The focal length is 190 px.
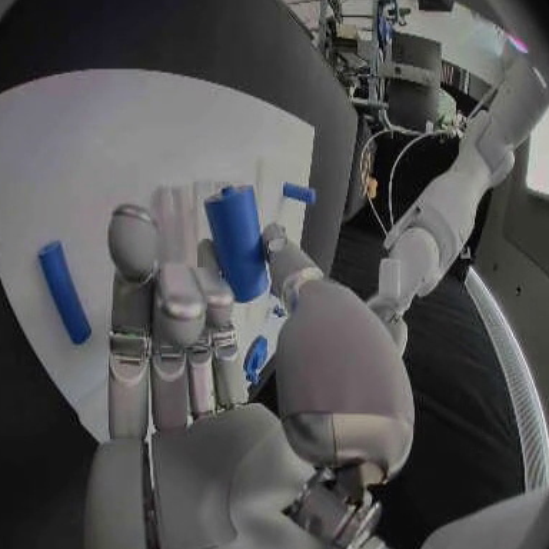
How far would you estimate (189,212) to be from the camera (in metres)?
0.144

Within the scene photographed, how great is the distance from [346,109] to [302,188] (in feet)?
1.216

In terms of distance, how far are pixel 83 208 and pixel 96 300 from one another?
5.2 centimetres

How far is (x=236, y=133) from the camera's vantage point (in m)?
0.163

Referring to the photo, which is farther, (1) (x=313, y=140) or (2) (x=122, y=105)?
(1) (x=313, y=140)

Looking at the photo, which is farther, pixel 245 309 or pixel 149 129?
pixel 245 309

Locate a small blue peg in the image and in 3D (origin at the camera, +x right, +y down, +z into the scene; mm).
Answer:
(298, 193), at (31, -81, 236)

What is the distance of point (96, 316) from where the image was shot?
0.095 metres

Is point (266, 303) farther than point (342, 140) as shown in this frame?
No

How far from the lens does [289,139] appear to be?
24.2 centimetres

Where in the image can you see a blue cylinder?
(240, 239)

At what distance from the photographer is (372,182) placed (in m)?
1.891

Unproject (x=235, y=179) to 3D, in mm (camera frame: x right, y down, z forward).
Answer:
(-37, -75, 178)

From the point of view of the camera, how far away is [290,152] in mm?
252

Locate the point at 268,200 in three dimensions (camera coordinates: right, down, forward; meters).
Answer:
(-0.007, -0.073, 0.234)

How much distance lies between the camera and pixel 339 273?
170.8 centimetres

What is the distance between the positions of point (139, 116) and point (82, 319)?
10.9cm

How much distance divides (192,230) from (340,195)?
540 millimetres

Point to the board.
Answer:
(82, 153)

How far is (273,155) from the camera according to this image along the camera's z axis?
22.1 cm
